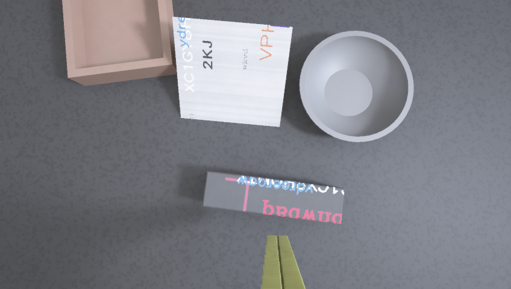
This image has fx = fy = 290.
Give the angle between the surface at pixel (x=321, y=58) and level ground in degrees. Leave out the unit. 49
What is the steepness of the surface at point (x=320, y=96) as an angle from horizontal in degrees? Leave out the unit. 32
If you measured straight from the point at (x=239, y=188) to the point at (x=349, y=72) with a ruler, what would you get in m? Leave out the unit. 0.122
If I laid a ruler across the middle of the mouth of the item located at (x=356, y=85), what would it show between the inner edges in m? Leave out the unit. 0.073
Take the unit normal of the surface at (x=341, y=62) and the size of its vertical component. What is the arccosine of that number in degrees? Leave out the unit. 32
